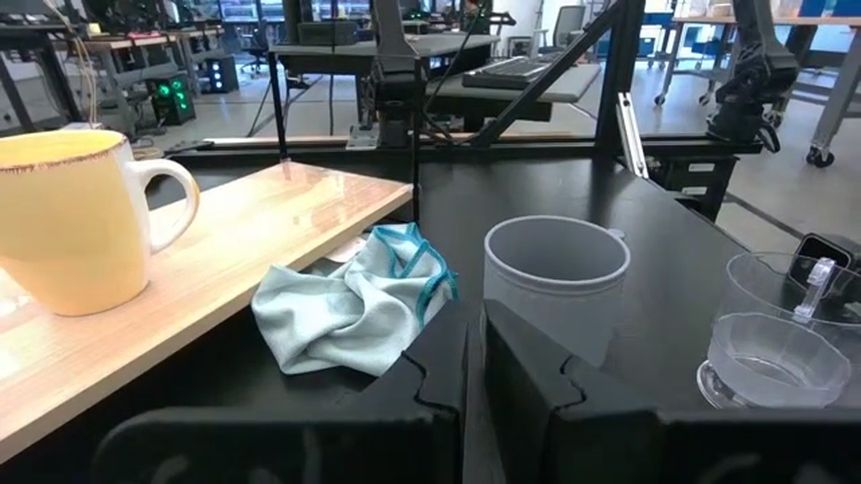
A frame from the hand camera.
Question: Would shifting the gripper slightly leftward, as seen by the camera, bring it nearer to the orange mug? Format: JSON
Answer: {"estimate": "yes"}

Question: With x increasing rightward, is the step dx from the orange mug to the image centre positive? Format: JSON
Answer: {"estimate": "yes"}

